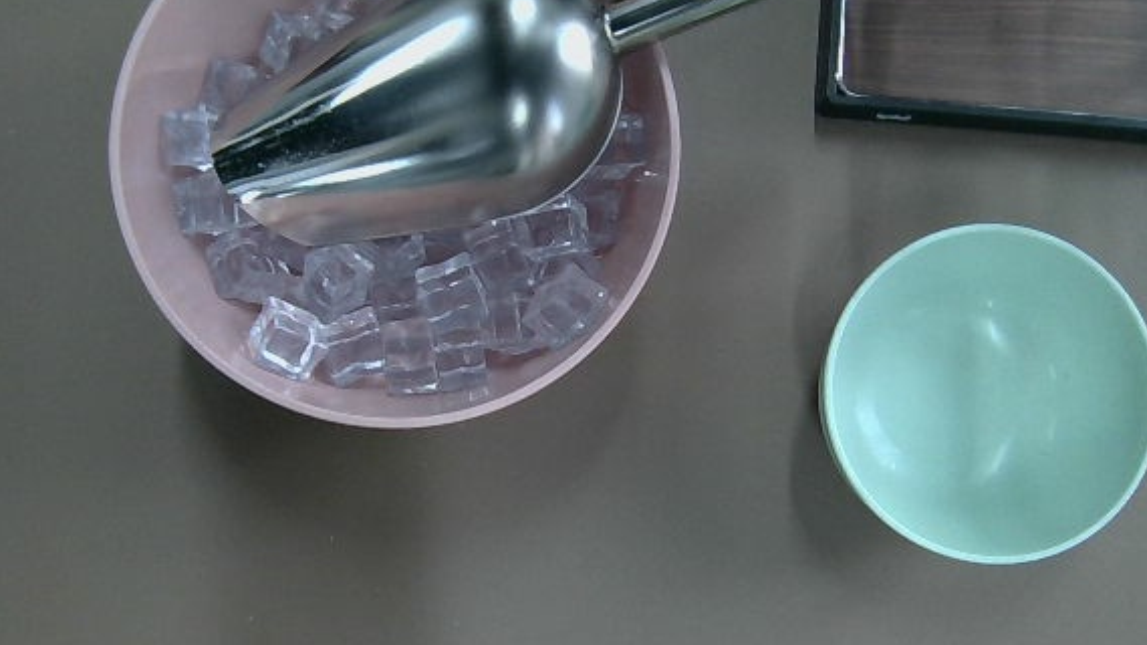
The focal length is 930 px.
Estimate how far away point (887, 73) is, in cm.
42.2
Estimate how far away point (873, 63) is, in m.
0.422
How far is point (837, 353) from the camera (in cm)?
37.8
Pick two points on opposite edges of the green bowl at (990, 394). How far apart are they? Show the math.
Actual size ~ 13.5 cm
Edges: (871, 273), (1114, 515)
Apparent size = sqrt((1114 - 871)**2 + (515 - 273)**2) = 343 px
